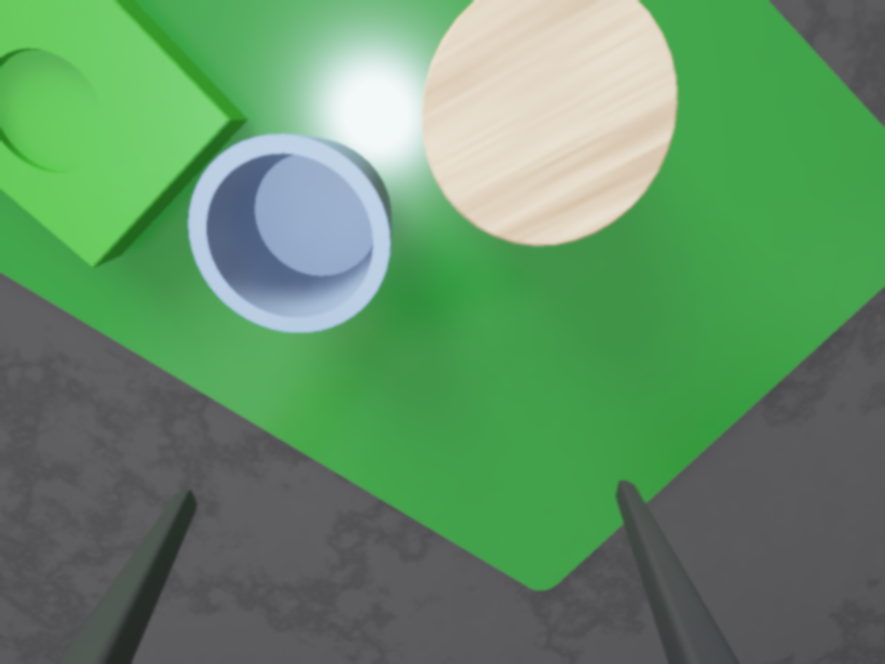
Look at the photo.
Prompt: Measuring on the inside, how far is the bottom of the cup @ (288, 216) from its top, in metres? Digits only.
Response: 0.03

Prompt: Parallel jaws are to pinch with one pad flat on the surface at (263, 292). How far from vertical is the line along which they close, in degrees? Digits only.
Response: 88

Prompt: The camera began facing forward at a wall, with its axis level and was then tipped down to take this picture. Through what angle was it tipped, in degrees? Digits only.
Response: 68

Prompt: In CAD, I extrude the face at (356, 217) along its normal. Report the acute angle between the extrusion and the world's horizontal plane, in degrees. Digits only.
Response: 90

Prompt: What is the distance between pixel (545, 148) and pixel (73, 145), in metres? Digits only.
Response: 0.13

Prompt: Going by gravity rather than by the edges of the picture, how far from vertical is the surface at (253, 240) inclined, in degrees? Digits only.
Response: 4

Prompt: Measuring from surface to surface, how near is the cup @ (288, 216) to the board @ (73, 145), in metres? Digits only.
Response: 0.01

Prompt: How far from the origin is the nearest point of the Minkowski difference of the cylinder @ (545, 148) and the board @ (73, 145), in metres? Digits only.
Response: 0.05

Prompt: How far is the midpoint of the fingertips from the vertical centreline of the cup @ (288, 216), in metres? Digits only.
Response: 0.06

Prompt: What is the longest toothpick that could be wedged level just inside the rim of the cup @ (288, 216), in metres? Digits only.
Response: 0.04

